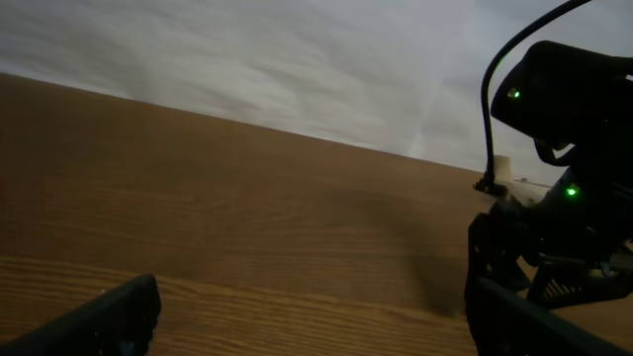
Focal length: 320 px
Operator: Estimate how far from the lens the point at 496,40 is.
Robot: 21.8 in
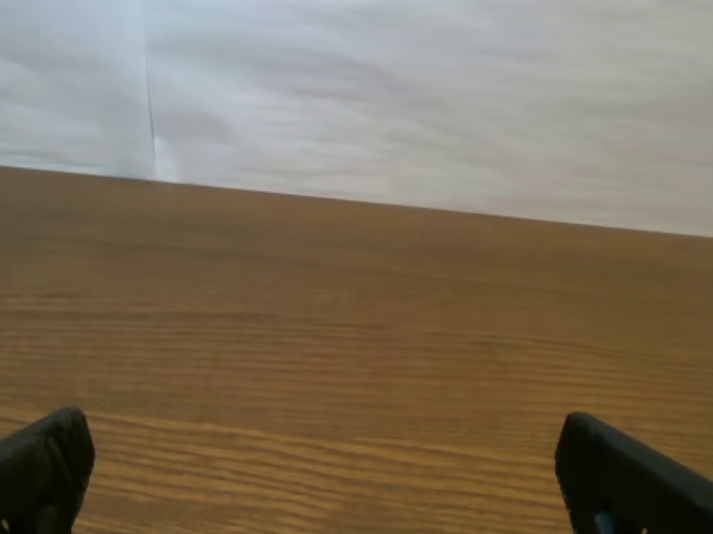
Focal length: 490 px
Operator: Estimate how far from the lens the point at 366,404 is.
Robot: 13.3 in
